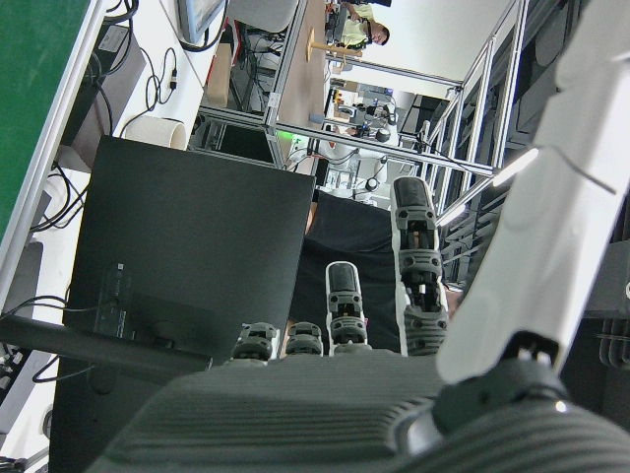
(1) Okay, the point at x=237, y=248 versus the point at x=363, y=454: which one's closer to the camera?
Solution: The point at x=363, y=454.
(2) Say the depth of the point at x=533, y=431.
Solution: 6.3 centimetres.
(3) Need the closer of the point at x=401, y=394 and the point at x=37, y=429 to the camera.
Solution: The point at x=401, y=394.
(4) depth from camera for the point at x=562, y=391
Solution: 7.0 centimetres.
(5) I need the actual distance from the point at x=363, y=454 to the point at x=37, y=429, not the on-screen one.
Solution: 99.6 centimetres.
(6) Let me know the depth of the point at x=48, y=21.
Solution: 24.8 centimetres.
(7) If you stretched a string from the point at x=562, y=391 straight to the point at x=48, y=21, how long would it be?
Solution: 29.3 centimetres.
